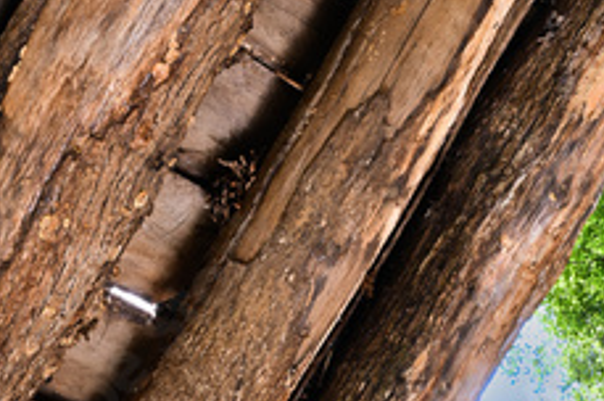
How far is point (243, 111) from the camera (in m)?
2.46
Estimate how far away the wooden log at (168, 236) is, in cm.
242.2
